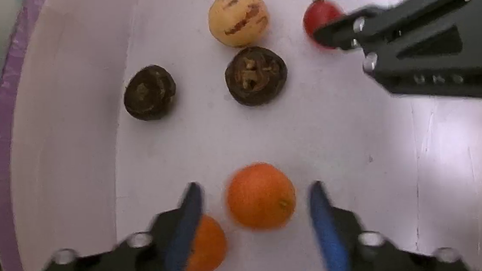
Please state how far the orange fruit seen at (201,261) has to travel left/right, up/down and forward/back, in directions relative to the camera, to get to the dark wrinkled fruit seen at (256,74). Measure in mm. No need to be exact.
Right 30 mm, up 103 mm, forward 34 mm.
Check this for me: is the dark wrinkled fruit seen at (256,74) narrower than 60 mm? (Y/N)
Y.
